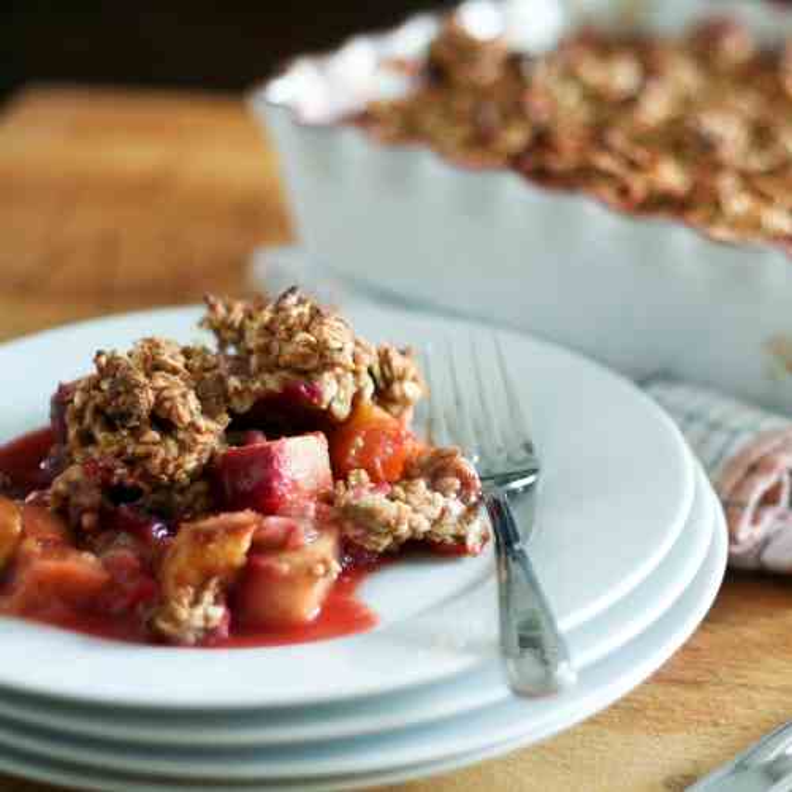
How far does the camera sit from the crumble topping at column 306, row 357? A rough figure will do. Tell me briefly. The crumble topping at column 306, row 357 sits about 0.53 m away.
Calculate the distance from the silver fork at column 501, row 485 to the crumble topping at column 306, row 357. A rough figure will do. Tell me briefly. Somewhere around 0.06 m.
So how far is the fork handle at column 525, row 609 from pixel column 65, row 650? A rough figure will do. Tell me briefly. About 0.10 m, straight-line.
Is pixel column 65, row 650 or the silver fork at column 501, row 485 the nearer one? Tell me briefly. Pixel column 65, row 650 sits closer.
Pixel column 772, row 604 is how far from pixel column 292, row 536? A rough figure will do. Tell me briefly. Roughly 0.14 m in a straight line.
